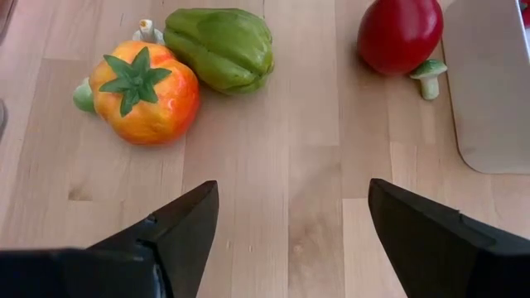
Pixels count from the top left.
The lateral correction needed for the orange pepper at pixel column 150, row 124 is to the left.
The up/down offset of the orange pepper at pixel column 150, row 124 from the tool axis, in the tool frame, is 0.5 cm up.
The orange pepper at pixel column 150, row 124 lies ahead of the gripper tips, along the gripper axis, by 9.2 cm.
